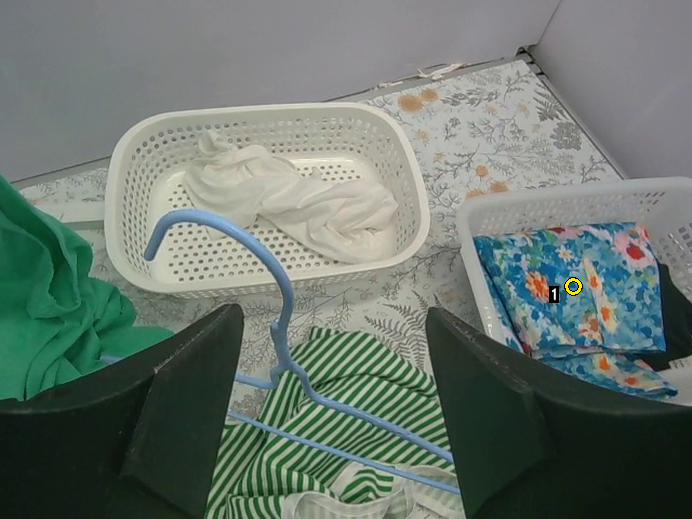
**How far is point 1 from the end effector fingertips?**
Around 0.440 m.

